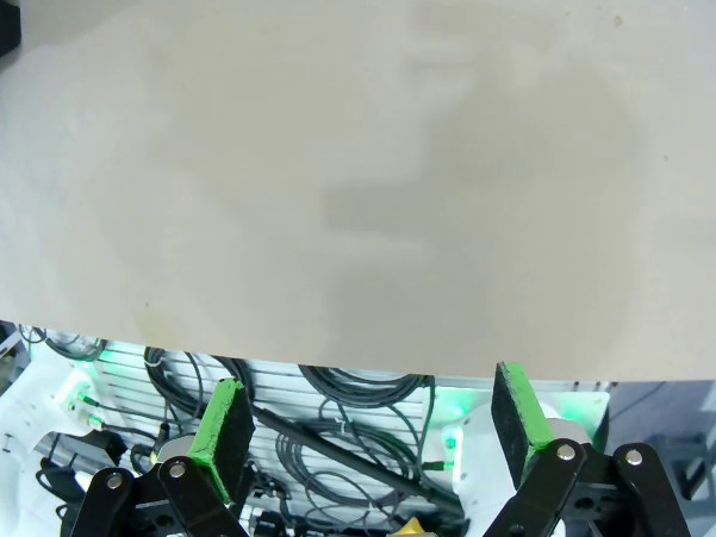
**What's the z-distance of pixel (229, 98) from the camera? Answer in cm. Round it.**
about 26 cm

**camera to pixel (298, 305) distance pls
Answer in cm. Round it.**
about 33 cm

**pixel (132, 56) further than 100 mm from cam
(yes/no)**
yes

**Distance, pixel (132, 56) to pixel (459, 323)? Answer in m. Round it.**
about 0.31 m

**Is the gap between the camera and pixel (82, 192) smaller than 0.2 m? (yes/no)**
no

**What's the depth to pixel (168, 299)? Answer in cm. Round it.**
about 36 cm

